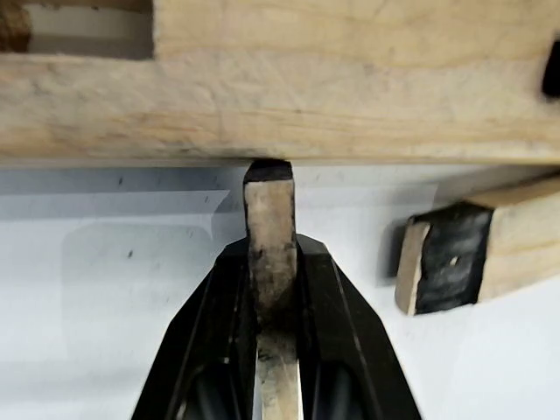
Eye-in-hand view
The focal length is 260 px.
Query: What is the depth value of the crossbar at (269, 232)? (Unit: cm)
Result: Depth: 6.7 centimeters.
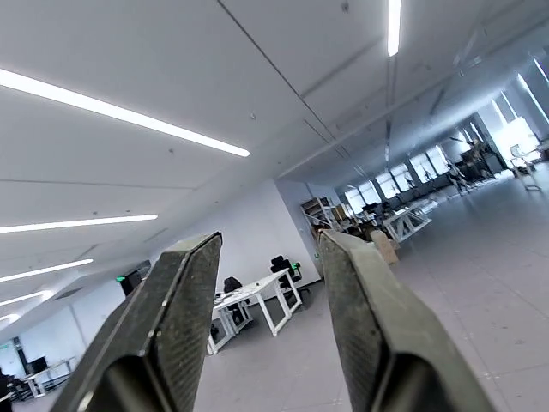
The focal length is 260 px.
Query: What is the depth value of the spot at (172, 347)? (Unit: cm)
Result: Depth: 6.2 centimeters.
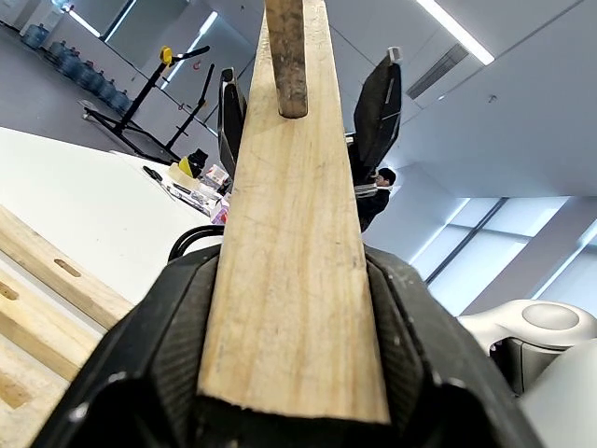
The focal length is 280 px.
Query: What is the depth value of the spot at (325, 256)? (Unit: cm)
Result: Depth: 8.1 centimeters.
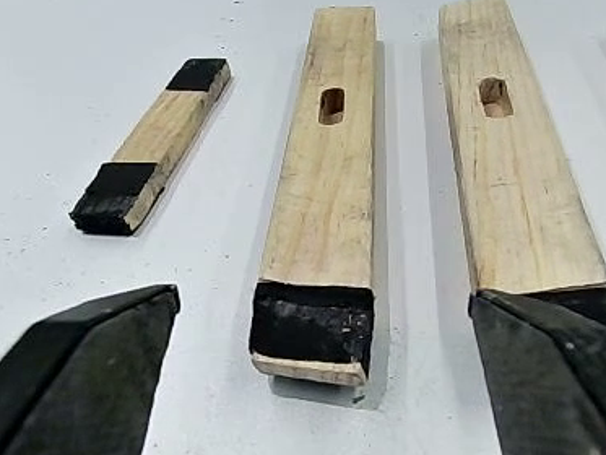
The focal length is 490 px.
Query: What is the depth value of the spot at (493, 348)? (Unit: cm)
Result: Depth: 8.4 centimeters.
